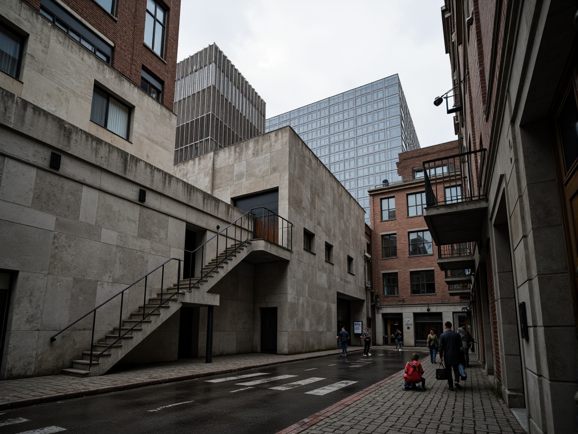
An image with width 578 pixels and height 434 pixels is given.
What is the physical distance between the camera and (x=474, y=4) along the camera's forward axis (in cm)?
1097

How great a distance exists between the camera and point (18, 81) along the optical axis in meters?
13.7

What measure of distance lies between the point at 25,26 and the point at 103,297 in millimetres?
9654

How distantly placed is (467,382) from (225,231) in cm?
1158

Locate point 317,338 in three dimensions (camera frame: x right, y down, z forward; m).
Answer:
(1.70, 7.21, 24.47)

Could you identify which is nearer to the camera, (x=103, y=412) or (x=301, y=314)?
(x=103, y=412)

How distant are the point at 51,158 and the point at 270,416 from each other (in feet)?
29.7

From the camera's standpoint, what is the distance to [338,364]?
17.4 m

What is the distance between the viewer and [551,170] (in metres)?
5.07

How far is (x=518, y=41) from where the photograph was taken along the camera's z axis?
494 centimetres

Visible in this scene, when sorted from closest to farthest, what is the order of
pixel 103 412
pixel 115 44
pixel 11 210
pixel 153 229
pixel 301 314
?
pixel 103 412
pixel 11 210
pixel 153 229
pixel 115 44
pixel 301 314

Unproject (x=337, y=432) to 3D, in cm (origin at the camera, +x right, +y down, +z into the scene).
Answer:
(71, 312, 594)

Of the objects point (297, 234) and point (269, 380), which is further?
point (297, 234)

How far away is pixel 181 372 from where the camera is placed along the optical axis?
1196 cm

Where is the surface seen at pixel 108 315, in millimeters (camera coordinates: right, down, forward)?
(-5517, 3022, 12551)

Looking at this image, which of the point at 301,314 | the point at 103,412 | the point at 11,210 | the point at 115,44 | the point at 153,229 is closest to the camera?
the point at 103,412

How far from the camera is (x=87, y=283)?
1201cm

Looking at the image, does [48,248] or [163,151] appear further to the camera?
[163,151]

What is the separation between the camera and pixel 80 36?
1706 cm

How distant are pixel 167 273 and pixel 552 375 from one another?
12957 millimetres

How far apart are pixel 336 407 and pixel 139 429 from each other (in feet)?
11.6

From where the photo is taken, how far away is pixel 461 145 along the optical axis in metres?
23.9

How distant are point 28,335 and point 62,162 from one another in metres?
4.70
